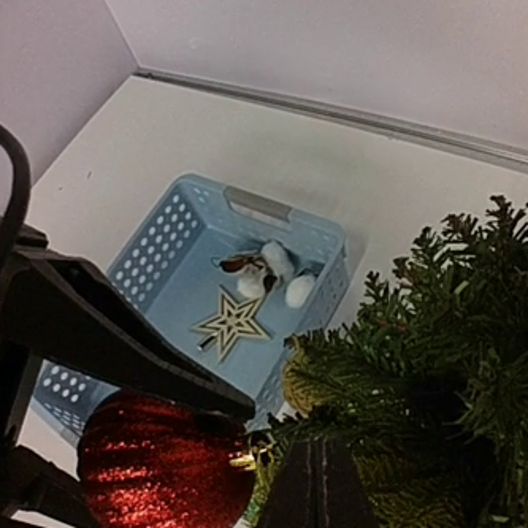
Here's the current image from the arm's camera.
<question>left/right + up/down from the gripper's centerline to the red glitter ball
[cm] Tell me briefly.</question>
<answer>I'd say 4.4 cm left and 4.3 cm down.</answer>
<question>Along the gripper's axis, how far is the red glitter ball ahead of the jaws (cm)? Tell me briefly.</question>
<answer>About 2.5 cm.</answer>
